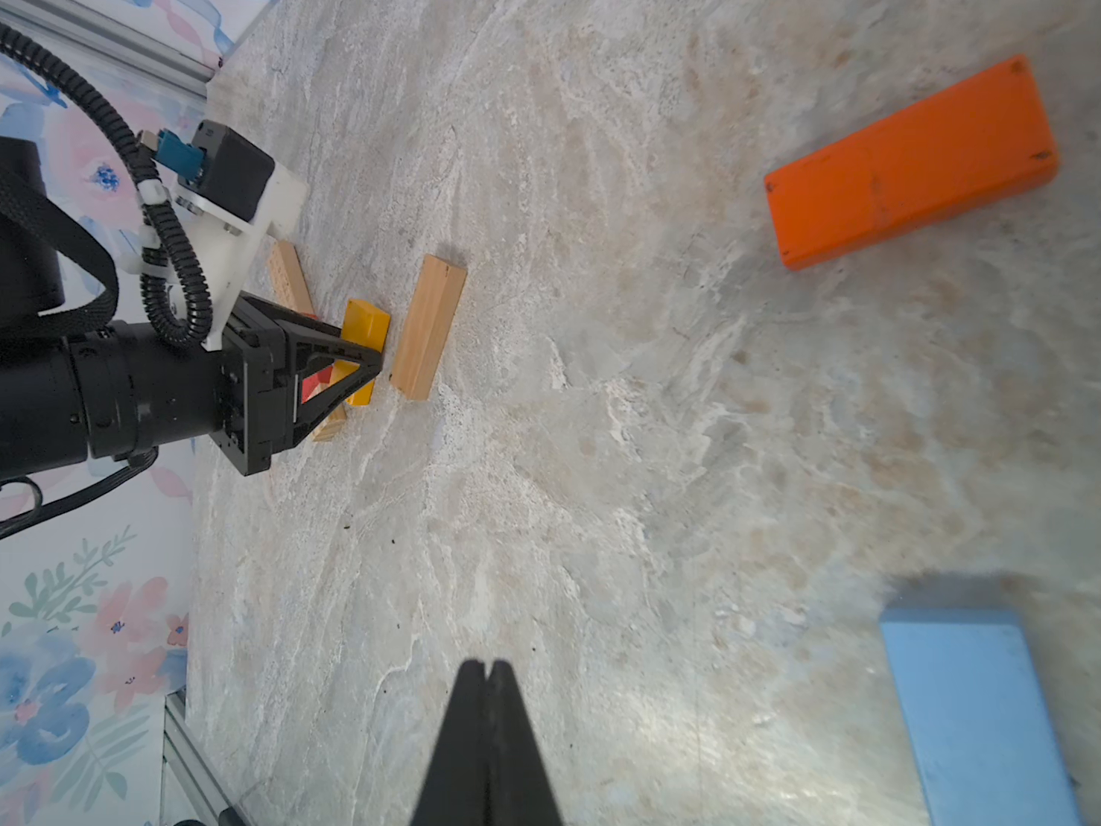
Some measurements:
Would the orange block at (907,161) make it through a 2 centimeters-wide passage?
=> No.
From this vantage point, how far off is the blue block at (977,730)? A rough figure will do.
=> 13 centimeters.
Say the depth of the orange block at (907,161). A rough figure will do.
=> 14 centimeters.
